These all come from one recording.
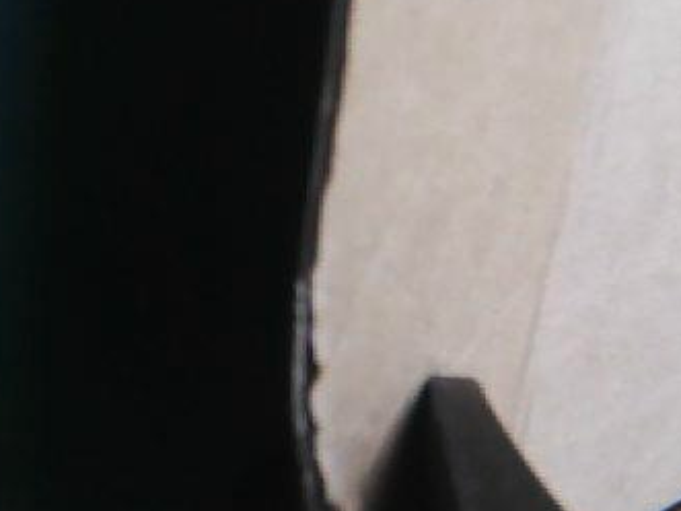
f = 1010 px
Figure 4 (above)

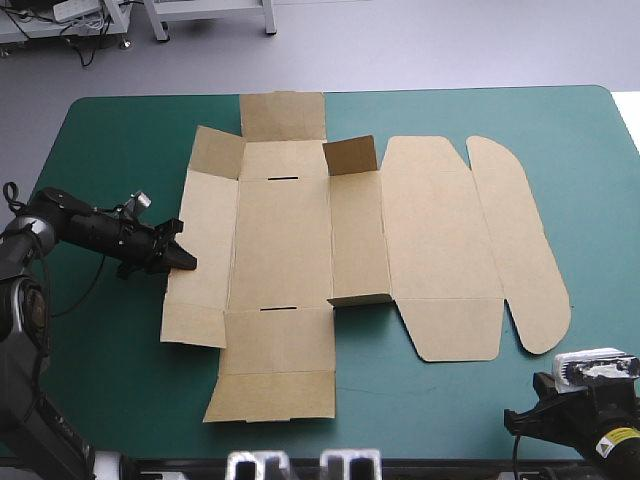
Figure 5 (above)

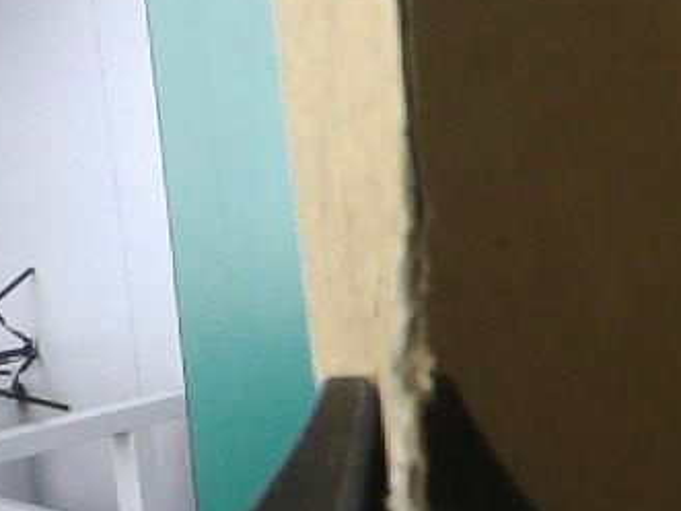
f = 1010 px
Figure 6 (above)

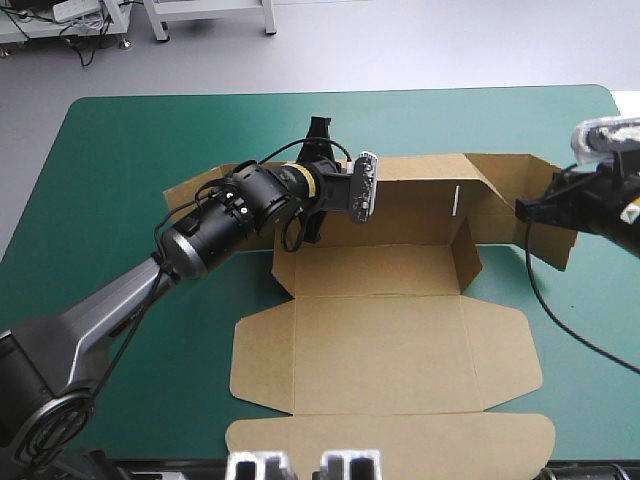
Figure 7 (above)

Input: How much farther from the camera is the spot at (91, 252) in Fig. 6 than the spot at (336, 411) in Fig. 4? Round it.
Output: 307 centimeters
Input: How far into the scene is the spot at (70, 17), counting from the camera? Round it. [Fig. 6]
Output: 308 centimeters
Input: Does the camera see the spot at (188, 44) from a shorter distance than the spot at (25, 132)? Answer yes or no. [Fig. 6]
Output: yes
